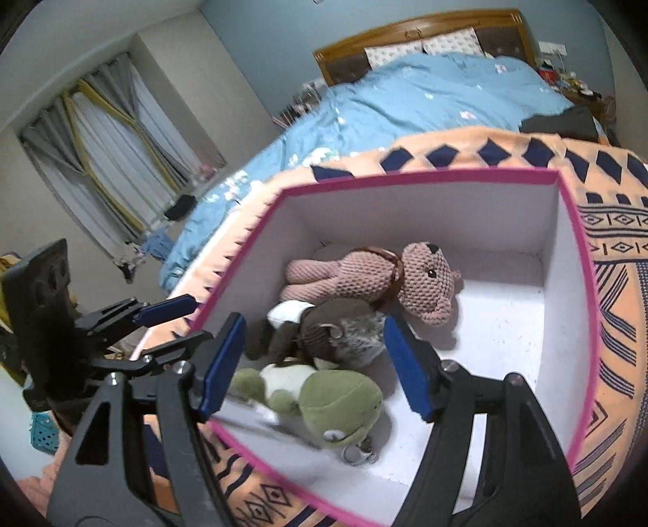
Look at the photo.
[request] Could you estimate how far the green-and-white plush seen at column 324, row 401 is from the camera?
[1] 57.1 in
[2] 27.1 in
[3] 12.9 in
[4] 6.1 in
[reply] 4
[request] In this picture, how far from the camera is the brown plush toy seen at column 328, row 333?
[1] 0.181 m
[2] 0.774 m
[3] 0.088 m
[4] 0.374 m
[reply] 1
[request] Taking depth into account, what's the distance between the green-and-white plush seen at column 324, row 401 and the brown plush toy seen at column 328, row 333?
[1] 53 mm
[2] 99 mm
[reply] 1
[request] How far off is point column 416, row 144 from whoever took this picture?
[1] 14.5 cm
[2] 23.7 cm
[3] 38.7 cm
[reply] 3
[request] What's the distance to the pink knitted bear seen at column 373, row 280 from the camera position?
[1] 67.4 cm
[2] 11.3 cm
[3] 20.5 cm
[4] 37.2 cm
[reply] 3
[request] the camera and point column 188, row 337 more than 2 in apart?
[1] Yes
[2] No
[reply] 1
